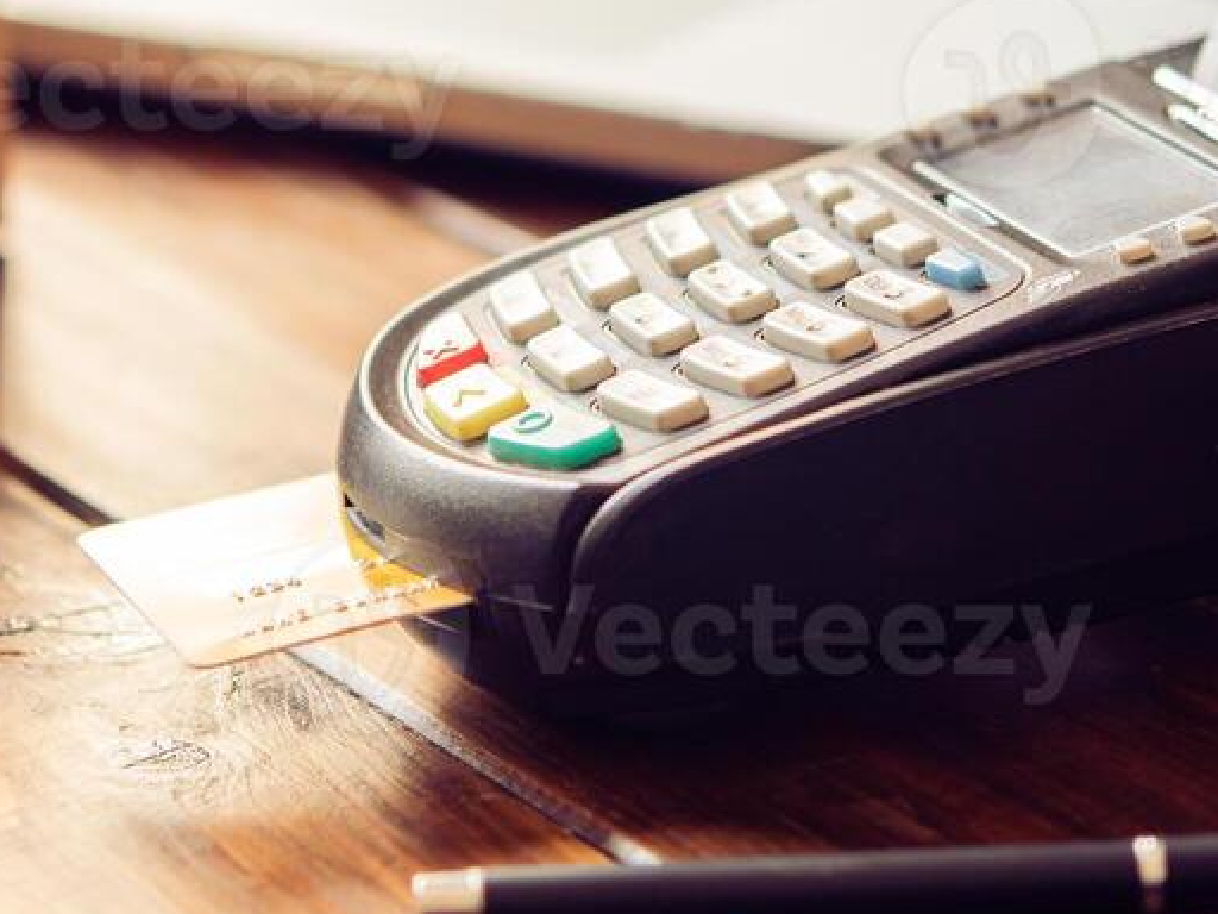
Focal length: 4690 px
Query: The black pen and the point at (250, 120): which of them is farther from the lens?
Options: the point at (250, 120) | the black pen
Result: the point at (250, 120)
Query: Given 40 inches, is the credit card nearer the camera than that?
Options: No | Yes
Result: Yes
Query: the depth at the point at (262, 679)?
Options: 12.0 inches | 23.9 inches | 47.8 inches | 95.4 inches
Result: 23.9 inches
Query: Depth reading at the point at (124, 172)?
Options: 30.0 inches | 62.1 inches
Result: 30.0 inches
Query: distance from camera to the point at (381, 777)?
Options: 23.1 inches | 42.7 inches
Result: 23.1 inches
